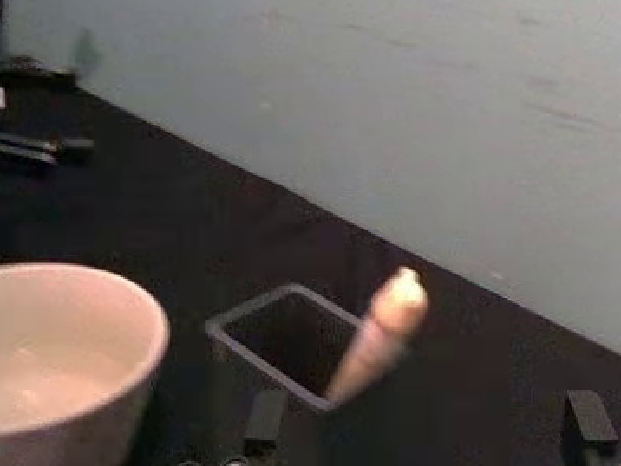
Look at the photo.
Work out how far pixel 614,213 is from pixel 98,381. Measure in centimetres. ~35.5 cm
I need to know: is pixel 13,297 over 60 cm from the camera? nope
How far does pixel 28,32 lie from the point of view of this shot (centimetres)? ~98.6 cm
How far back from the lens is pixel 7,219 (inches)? ~23.3 in
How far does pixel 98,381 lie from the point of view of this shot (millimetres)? ~394 mm
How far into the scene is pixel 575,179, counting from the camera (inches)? ~19.1 in
